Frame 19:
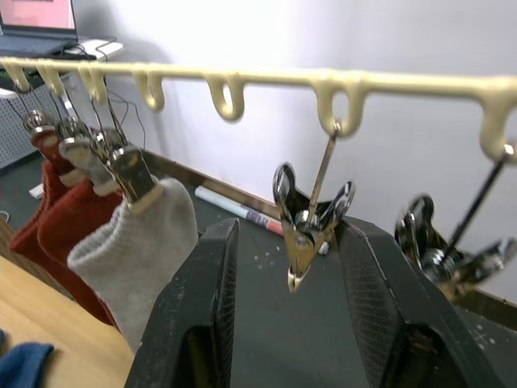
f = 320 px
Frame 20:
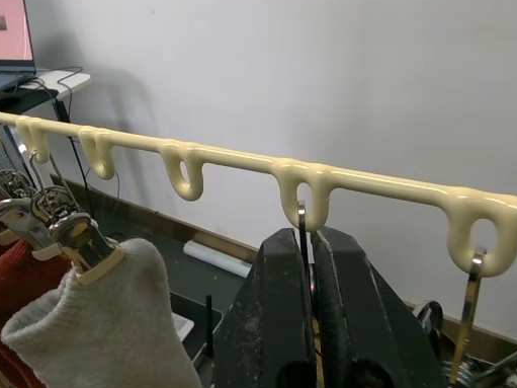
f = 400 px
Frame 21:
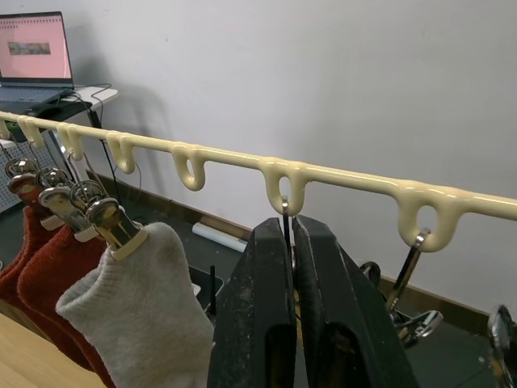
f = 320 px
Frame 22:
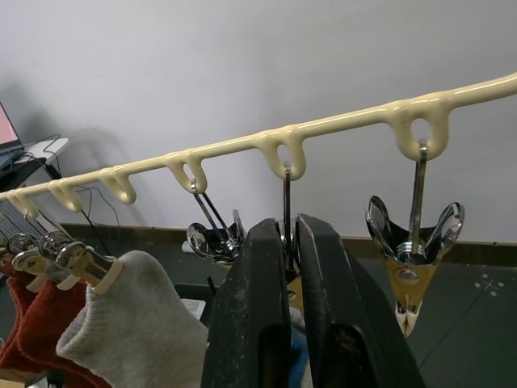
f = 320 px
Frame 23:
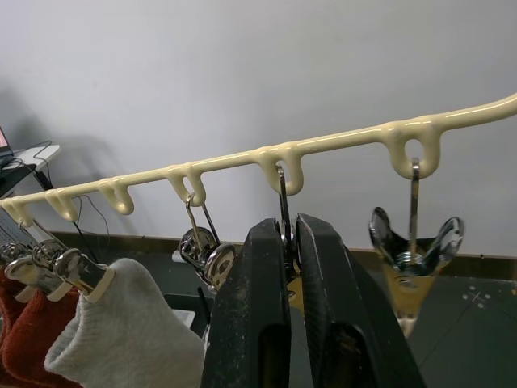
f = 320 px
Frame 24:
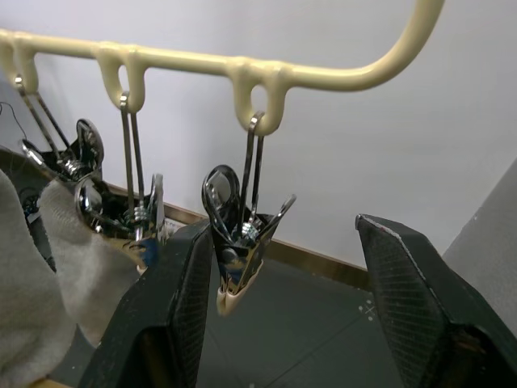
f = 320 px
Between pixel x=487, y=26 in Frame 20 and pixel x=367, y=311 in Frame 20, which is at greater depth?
pixel x=487, y=26 in Frame 20

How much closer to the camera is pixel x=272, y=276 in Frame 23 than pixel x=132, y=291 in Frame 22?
133 millimetres

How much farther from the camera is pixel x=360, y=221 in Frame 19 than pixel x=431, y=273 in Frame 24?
24 millimetres

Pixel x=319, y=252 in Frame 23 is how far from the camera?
about 77 millimetres

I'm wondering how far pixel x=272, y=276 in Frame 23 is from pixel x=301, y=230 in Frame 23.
about 27 millimetres

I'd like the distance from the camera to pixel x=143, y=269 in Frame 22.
about 210 millimetres

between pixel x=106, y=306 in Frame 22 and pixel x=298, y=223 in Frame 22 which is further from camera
pixel x=106, y=306 in Frame 22

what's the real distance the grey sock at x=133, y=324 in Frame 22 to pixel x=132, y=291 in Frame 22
about 21 millimetres

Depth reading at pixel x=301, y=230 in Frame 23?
about 95 millimetres

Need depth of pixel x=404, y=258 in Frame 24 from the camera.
about 75 millimetres

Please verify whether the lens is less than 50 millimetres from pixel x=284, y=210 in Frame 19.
nope

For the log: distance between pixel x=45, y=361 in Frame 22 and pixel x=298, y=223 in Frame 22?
about 211 millimetres

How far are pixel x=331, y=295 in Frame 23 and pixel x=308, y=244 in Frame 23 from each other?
about 20 millimetres

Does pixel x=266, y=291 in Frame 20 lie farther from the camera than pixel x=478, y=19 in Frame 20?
nope

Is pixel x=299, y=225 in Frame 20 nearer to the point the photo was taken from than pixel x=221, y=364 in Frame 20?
nope

